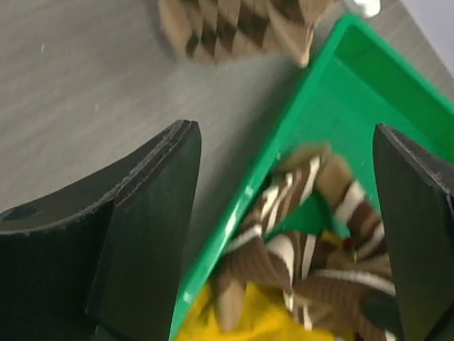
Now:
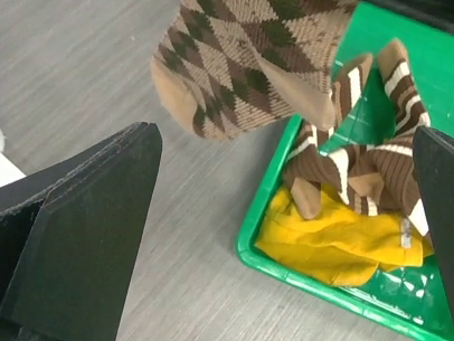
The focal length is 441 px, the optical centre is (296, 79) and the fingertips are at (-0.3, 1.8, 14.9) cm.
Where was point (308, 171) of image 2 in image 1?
[250, 268]
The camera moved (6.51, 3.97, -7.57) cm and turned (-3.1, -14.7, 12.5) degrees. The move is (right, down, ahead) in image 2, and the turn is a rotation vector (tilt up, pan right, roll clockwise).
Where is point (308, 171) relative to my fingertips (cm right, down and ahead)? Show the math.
Match in image 1: (250, 268)
Lens distortion: small
Without the rotation = (250, 268) rotated by (3.1, 14.7, -12.5) degrees = (402, 237)
Disparity in x = 402 − 308 = 94 px
Pixels from centre = 402 − 296 = 106 px
Depth = (focal length × move right − pixels from centre × move ahead) ÷ disparity = (441 × 6.51 − 106 × (-7.57)) ÷ 94 = (2870.91 − (-802.42)) ÷ 94 = 3673.33 ÷ 94 = 39.1 cm
Right of the camera = (x − centre x) × depth ÷ focal length = (308 − 296) × 39.1 ÷ 441 = 1.1 cm
Down from the camera = (y − centre y) × depth ÷ focal length = (171 − 79) × 39.1 ÷ 441 = 8.2 cm
From the fingertips = (right, down, depth) − fingertips = (1.1, 8.2, 39.1) − (-0.3, 1.8, 14.9) = (1.4, 6.4, 24.2) cm
If I closed now, would that point be between the fingertips? no
